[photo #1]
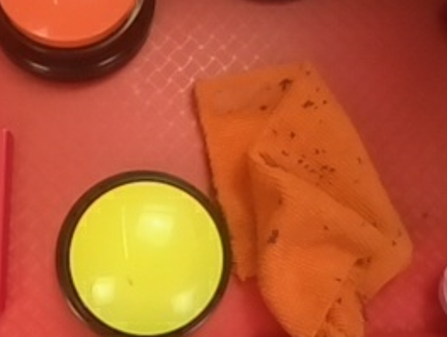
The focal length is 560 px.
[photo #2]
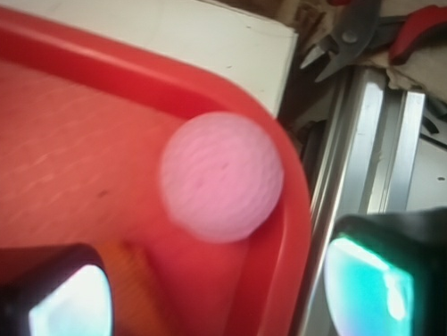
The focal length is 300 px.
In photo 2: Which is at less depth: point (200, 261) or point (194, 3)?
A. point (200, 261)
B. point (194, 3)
A
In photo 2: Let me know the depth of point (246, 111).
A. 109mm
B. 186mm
A
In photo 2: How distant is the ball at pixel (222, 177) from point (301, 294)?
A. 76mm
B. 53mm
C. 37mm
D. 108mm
B
